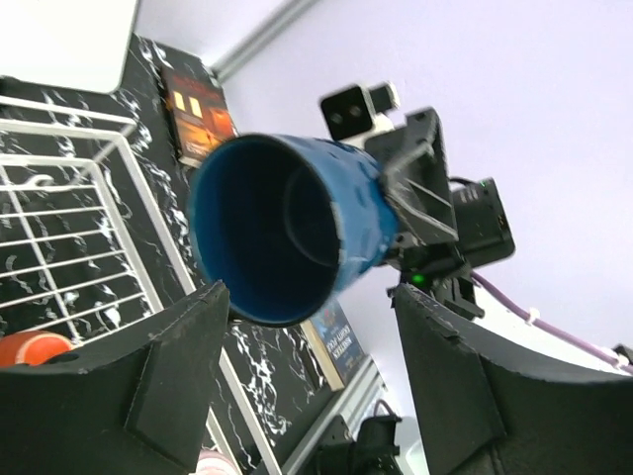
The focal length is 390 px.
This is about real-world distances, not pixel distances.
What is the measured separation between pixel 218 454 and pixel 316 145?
10.84 inches

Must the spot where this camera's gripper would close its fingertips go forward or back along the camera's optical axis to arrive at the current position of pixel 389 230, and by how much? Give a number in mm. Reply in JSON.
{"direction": "forward", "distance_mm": 56}

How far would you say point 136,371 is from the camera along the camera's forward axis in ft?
0.241

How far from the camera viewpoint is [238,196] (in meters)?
0.215

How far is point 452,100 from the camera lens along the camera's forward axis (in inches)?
27.78

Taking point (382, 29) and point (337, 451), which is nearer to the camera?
point (337, 451)

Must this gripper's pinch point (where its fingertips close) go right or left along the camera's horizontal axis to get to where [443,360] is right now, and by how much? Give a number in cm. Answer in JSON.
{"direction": "right", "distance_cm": 3.3}

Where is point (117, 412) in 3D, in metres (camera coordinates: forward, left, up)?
(0.066, 0.035, -0.030)

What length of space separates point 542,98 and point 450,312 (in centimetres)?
69.0

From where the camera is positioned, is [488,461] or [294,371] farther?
[294,371]

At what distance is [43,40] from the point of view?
0.428 metres

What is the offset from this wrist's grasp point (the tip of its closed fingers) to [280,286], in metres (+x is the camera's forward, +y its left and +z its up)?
(0.074, 0.020, -0.007)

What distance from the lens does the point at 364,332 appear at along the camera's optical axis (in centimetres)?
86.6

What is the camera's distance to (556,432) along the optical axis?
0.055 metres

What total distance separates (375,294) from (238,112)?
20.35 inches

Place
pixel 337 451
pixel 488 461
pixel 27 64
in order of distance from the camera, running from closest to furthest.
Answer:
pixel 488 461 < pixel 27 64 < pixel 337 451

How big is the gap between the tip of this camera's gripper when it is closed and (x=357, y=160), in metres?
0.076

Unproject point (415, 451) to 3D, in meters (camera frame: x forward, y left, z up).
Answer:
(0.498, -0.128, -0.274)

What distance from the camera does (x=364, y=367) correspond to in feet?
2.711

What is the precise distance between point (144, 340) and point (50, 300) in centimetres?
37.6

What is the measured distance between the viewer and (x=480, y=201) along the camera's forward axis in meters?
0.315

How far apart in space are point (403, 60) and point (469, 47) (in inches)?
4.64

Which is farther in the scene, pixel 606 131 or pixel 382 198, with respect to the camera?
pixel 606 131

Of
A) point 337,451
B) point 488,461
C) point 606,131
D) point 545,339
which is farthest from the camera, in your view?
point 606,131

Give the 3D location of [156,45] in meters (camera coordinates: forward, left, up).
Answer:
(0.710, 0.300, 0.365)

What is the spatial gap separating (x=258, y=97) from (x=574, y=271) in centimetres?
72.2

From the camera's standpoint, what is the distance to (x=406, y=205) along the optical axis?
0.208m
